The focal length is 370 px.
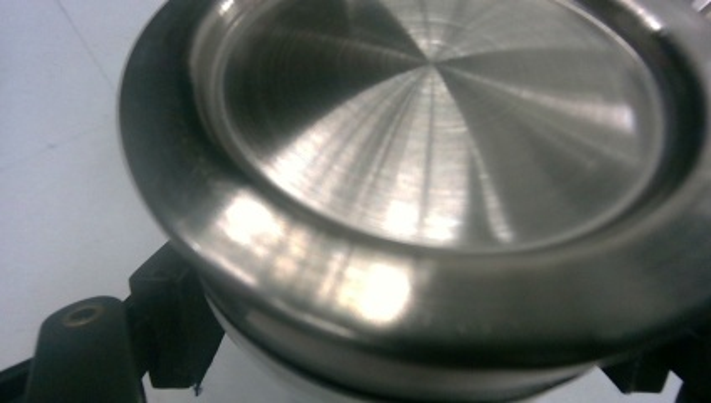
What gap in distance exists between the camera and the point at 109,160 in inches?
7.51

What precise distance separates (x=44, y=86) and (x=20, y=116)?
0.090 ft

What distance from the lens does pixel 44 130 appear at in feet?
0.67

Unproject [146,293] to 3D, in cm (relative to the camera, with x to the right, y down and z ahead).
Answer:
(-3.9, 1.7, 6.8)

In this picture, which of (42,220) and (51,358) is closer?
(51,358)

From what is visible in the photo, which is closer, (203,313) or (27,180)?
(203,313)

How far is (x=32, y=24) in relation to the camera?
0.27 metres

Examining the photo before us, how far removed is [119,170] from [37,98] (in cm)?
9.2

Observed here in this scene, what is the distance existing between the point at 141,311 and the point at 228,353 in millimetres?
75

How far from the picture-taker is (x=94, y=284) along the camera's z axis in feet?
0.50

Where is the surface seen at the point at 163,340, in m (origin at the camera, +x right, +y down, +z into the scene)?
(-0.037, 0.027, 0.071)

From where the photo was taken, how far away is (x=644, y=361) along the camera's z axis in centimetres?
7.2

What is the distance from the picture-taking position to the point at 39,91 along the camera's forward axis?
22.3cm

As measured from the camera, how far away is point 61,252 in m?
0.16

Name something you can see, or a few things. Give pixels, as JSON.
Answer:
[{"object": "round metal lid", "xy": [436, 160]}]

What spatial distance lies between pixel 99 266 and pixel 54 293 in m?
0.02

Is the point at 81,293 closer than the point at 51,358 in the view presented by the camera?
No

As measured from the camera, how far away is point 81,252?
0.16m
